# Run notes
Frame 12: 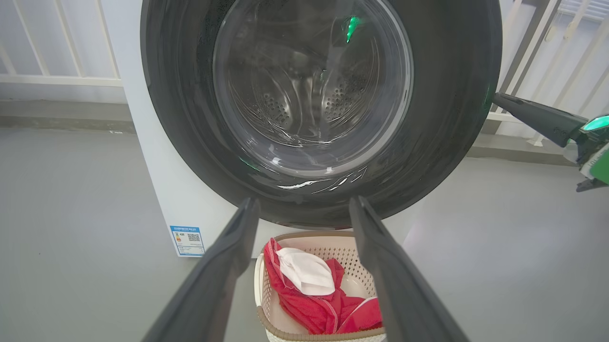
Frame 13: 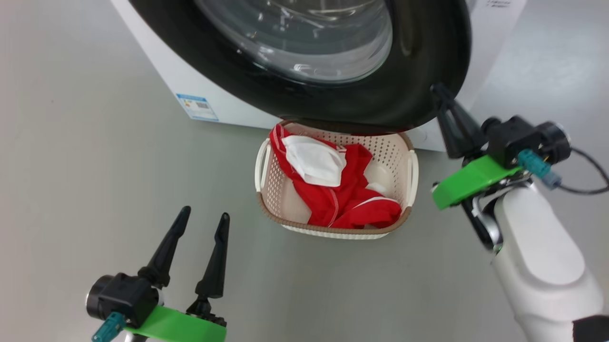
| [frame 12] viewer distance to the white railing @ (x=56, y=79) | 103.2 centimeters |
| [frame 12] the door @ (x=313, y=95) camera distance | 42.5 centimeters |
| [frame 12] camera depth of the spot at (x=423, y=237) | 74.6 centimeters |
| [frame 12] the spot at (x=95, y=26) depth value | 92.2 centimeters |
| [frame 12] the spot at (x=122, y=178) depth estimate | 87.4 centimeters |
